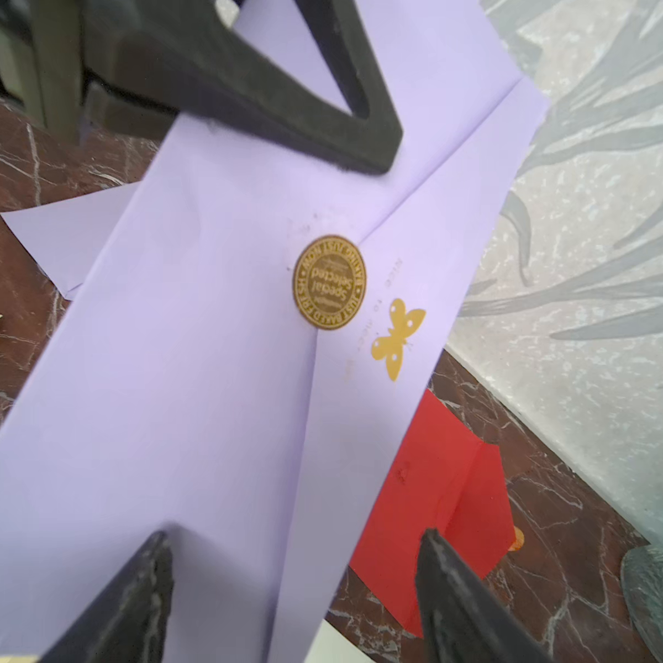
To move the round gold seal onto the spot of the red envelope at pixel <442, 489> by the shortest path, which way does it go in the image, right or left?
Right.

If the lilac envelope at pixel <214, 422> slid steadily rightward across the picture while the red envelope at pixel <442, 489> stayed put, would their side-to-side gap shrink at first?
Yes.

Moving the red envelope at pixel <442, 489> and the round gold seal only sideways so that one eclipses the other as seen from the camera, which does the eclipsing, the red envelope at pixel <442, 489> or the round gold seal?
The round gold seal.

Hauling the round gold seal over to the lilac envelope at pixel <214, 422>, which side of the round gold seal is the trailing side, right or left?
Right.

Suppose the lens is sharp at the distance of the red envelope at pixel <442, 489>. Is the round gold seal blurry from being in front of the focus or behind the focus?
In front of the focus.

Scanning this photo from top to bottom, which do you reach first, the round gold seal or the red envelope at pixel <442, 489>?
The round gold seal.

